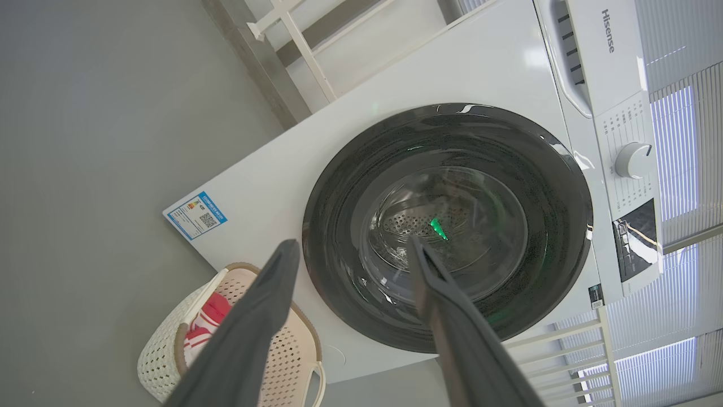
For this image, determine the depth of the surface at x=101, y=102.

Approximately 51 cm

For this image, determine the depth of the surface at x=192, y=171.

Approximately 63 cm

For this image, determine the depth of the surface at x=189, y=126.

Approximately 68 cm

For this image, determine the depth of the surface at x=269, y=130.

Approximately 95 cm

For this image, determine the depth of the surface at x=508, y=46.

Approximately 33 cm

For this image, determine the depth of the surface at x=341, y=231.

Approximately 47 cm

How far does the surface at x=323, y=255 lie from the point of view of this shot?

Approximately 48 cm

